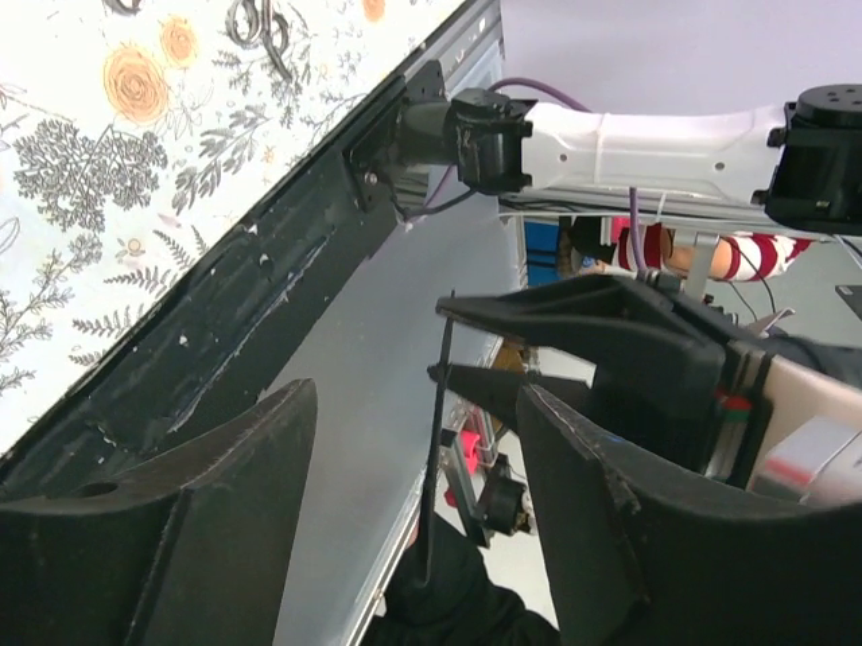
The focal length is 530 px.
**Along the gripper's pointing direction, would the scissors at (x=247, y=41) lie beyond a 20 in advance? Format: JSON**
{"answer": false}

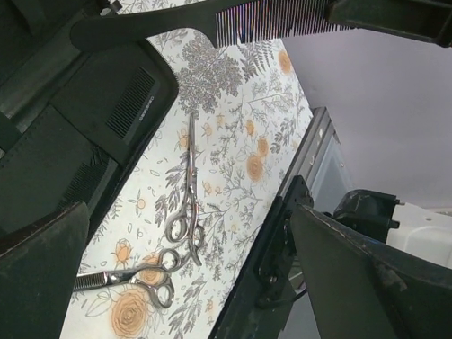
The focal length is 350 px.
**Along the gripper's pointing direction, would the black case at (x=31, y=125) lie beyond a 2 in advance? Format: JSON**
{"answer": true}

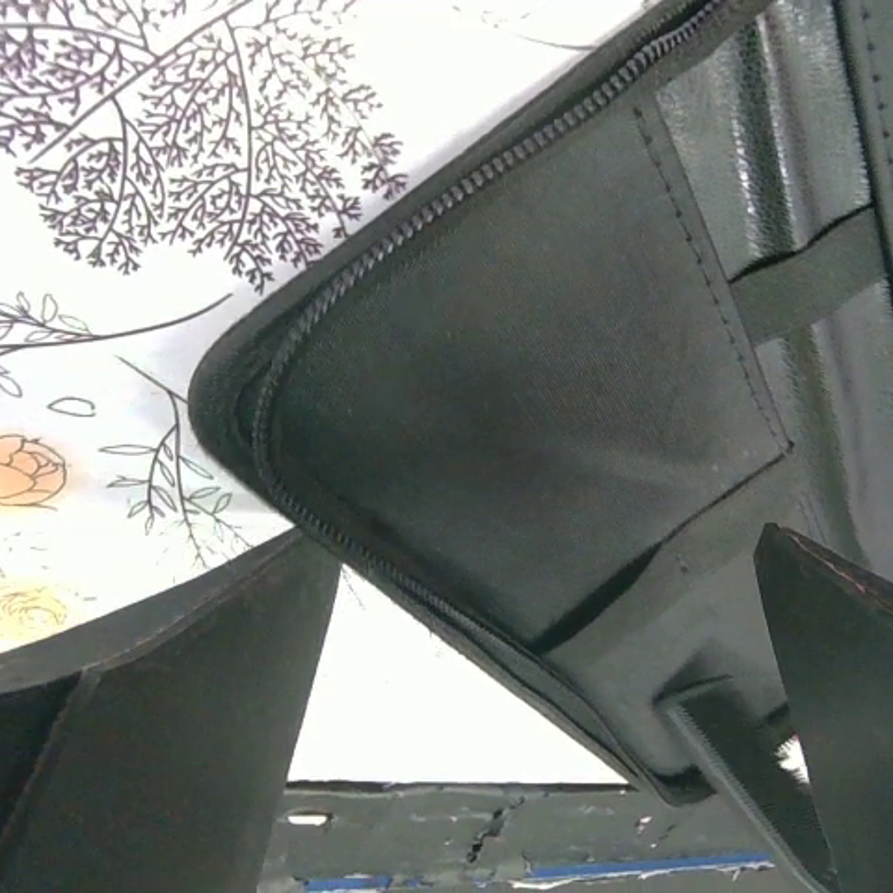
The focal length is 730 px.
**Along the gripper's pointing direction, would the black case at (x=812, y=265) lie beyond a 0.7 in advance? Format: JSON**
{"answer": true}

